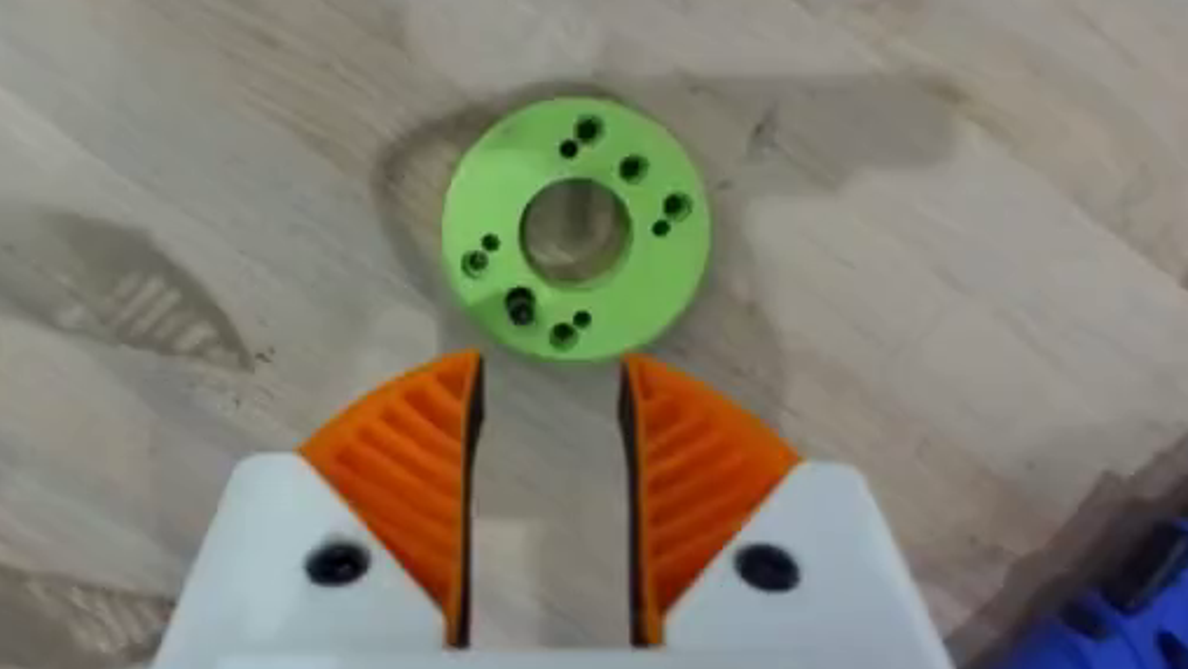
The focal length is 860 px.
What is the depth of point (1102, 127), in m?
0.285
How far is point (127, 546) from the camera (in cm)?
32.7
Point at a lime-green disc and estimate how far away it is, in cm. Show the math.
Pixel: (576, 143)
Edge pixels: (443, 229), (709, 229)
Size in the image = 709 - 443 = 266 px
Real size ≈ 8.7 cm
Depth = focal length * real size / size in the image = 860 * 8.7 / 266 = 28.1 cm
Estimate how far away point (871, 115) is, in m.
0.286
